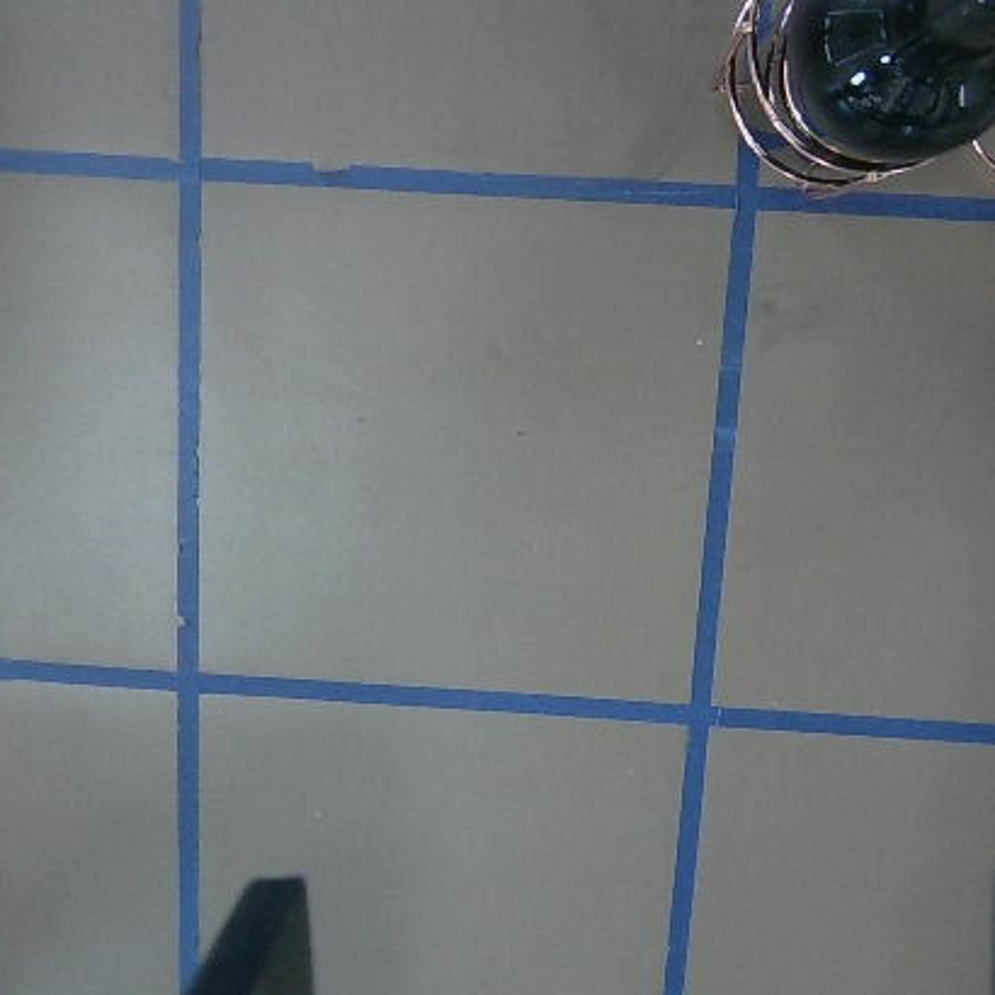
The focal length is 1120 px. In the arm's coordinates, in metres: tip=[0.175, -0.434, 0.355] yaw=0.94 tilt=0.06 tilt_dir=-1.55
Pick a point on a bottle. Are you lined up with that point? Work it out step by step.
Bottle: at (913, 20)
Going straight down, the gripper lands at: (625, 506)
Offset right in the picture ≈ 0.074 m
Offset up in the picture ≈ 0.158 m
Picture right, in the arm's axes = (cos(yaw), sin(yaw)) = (cos(0.94), sin(0.94)) = (0.590, 0.808)
Picture up, in the arm's axes = (-sin(yaw), cos(yaw)) = (-0.808, 0.590)
Move = offset right × picture right + offset up × picture up = 0.074 × (0.590, 0.808) + 0.158 × (-0.808, 0.590) = (-0.084, 0.153) m
Target = tip + move = (0.175, -0.434) + (-0.084, 0.153) = (0.091, -0.281) m
Distance to move = √((-0.084)² + 0.153²) = 0.175 m
Lined up (within 0.02 m)? 0.175 ≥ 0.02, so no
